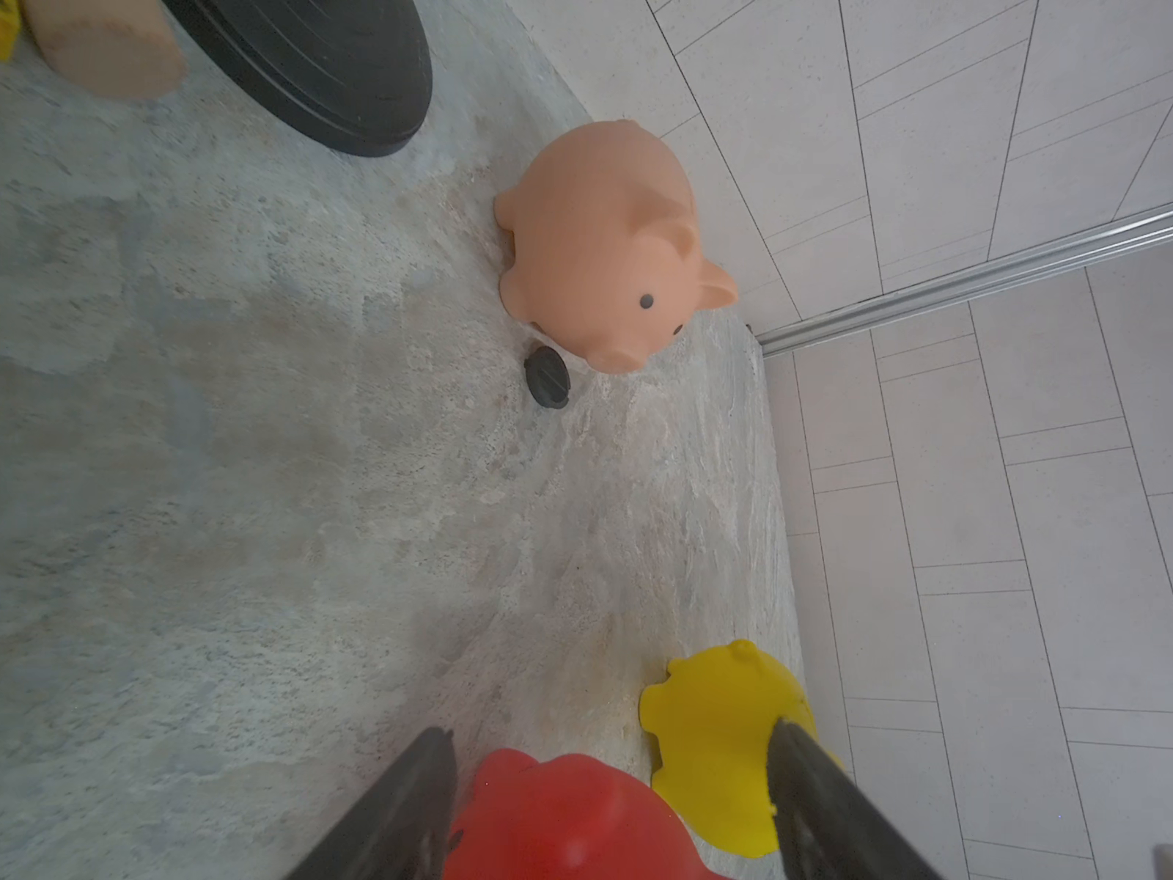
I'm about to grab the peach-pink piggy bank at [610, 279]. How wide is it (inches)? Leave out the unit. -> 4.3
Tell me which of the peach-pink piggy bank at [610, 279] and the red piggy bank at [561, 820] is more distant from the lens. -> peach-pink piggy bank
depth from camera for the wooden cylinder
(in inches) Leave out the unit. -> 4.8
